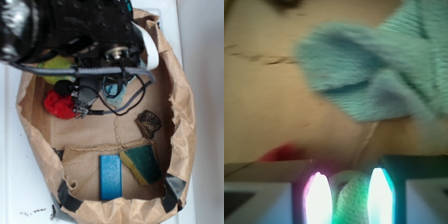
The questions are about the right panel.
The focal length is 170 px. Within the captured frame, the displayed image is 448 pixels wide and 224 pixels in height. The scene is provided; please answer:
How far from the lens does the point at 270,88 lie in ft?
0.360

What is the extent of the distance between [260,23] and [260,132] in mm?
68

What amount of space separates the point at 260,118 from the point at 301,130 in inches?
1.05

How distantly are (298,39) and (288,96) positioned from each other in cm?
3.6

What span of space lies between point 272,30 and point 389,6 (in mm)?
73

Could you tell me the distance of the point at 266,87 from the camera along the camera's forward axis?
110 millimetres

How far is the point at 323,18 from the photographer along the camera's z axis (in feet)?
0.344

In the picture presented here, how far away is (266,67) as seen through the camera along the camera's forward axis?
0.108m

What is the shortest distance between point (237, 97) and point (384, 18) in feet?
0.340

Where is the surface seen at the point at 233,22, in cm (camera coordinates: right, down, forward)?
(-6.3, -5.5, 10.2)

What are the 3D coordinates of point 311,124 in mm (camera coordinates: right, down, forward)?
(-16, 8, 111)

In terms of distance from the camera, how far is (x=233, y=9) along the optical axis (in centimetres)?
10.1

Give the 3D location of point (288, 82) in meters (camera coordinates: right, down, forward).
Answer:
(-0.030, -0.018, 0.110)

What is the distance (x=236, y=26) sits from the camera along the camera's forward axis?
0.103 metres

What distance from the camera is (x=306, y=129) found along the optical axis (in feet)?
0.367

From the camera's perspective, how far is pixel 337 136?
0.108 m

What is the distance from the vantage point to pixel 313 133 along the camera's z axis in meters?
0.111

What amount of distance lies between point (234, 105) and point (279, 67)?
3.7 cm
